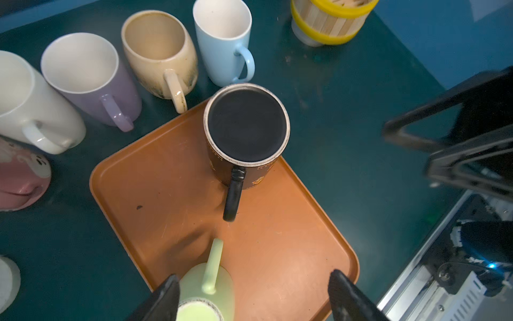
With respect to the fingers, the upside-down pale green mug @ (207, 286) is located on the left.
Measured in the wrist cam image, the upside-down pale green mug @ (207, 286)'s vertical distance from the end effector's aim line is 8.7 cm down.
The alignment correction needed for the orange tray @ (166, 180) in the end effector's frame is 13.8 cm to the left and 5.0 cm down.
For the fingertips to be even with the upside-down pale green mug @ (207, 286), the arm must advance 5.1 cm.
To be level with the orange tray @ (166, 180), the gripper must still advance 18.8 cm.
